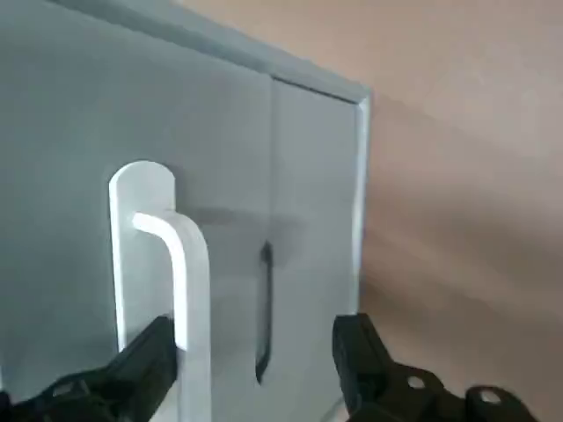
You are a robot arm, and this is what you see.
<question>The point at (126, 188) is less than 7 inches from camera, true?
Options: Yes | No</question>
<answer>Yes</answer>
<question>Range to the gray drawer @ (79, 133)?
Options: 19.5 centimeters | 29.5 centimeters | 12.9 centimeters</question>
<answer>12.9 centimeters</answer>
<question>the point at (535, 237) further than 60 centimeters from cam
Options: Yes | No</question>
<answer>No</answer>
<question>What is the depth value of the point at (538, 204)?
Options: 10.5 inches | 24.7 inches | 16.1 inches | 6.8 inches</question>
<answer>10.5 inches</answer>
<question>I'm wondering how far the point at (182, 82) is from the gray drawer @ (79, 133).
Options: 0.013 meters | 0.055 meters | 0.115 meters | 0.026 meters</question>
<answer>0.055 meters</answer>
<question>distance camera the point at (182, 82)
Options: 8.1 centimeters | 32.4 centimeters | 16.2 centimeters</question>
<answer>16.2 centimeters</answer>
